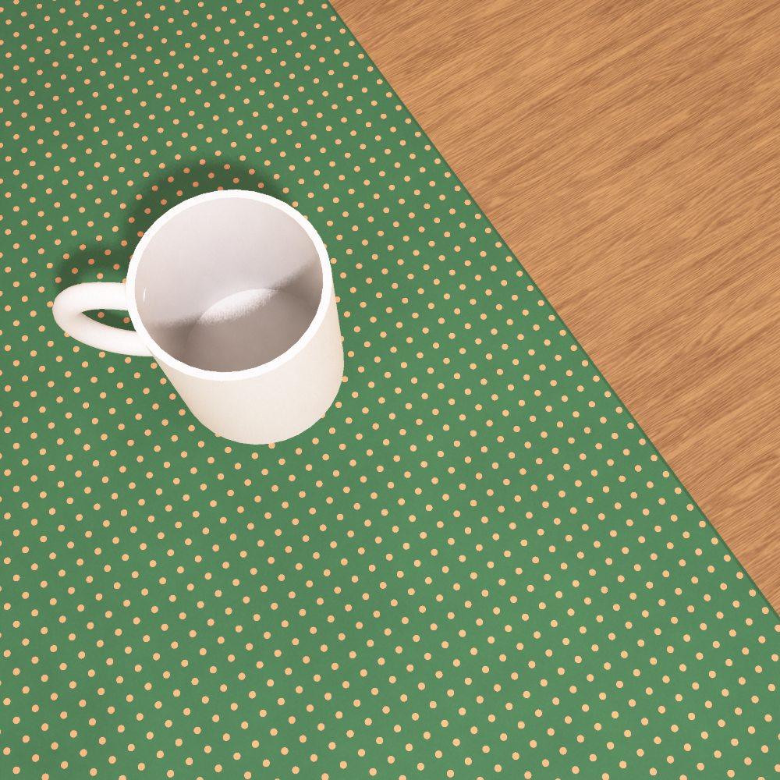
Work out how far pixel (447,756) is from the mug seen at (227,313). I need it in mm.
203
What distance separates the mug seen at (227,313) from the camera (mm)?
451
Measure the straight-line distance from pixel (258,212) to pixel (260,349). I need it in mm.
80
